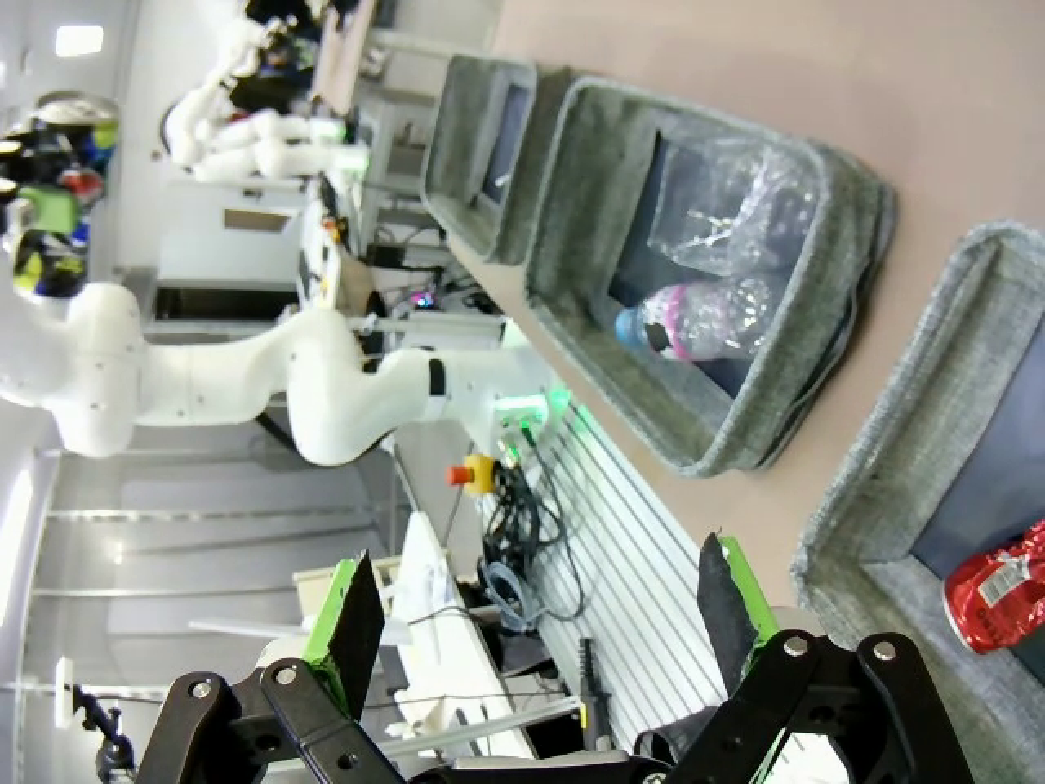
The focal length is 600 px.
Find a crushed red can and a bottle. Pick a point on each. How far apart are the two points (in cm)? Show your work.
Crushed red can: at (996, 592), depth ~ 21.2 cm
Bottle: at (702, 319), depth ~ 39.2 cm
Gap across the image ~ 18.1 cm
Depth gap = 39.2 - 21.2 = 18.0 cm
Distance = sqrt(gap across the image**2 + depth gap**2) = sqrt(18.1**2 + 18.0**2) = 25.5 cm
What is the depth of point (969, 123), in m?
0.248
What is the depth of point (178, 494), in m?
3.363
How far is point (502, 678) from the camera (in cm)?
91.1
